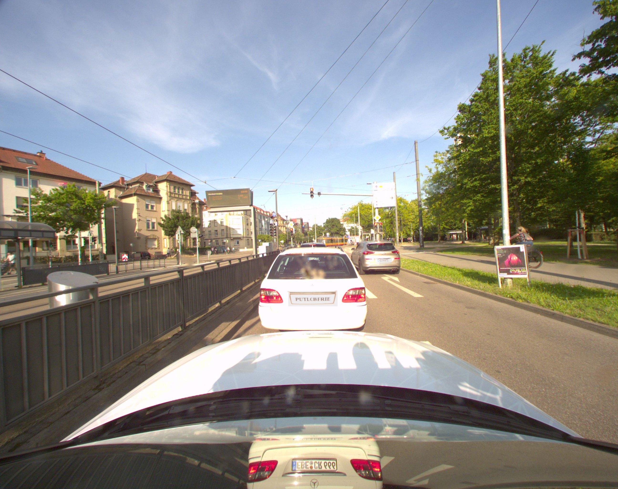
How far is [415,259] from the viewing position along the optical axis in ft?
52.9

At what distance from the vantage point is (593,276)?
22.7ft

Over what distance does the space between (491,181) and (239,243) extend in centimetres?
7123

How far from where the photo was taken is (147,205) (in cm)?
4593

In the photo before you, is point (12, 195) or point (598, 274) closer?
point (598, 274)

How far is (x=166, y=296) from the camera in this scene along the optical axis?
10.8ft

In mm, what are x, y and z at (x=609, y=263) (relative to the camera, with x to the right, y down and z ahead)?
(11393, 793, 8900)

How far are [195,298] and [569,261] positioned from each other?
48.2 ft

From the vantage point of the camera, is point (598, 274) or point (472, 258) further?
point (472, 258)

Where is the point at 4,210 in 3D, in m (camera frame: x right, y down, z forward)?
(-39.91, -4.19, 29.92)

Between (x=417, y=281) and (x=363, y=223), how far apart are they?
198ft

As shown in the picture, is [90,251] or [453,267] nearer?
[453,267]

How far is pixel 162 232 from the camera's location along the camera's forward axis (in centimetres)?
4156

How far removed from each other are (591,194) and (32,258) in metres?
50.2

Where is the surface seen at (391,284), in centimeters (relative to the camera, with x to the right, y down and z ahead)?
(283, 148, 842)

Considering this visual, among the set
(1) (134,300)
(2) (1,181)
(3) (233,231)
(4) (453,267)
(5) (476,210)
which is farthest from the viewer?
(3) (233,231)

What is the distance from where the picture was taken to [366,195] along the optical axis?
63.3 ft

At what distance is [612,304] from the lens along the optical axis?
4.42 m

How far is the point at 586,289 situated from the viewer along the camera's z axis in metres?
5.43

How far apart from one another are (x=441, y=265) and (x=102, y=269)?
67.1 feet

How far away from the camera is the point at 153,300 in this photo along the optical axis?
3021mm

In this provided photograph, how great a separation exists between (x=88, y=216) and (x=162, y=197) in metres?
19.1

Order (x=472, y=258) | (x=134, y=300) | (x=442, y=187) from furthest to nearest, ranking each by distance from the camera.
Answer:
(x=442, y=187), (x=472, y=258), (x=134, y=300)
